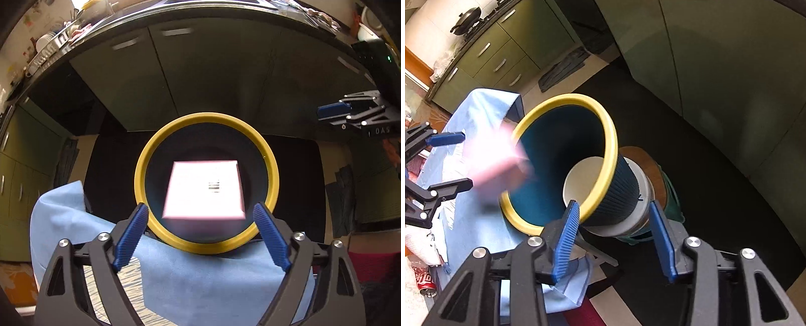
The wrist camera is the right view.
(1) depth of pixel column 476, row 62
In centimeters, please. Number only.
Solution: 113.6
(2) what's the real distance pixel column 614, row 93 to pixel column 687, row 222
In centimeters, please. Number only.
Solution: 83.7
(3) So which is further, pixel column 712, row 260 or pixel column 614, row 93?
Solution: pixel column 614, row 93
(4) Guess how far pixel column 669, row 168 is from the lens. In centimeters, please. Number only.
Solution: 82.9
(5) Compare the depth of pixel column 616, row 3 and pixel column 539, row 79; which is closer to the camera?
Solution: pixel column 616, row 3
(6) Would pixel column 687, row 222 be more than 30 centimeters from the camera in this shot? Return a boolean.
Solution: true
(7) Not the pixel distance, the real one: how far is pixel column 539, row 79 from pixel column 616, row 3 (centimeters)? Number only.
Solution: 129.3
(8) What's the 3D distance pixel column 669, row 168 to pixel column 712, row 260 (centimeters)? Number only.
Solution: 80.7
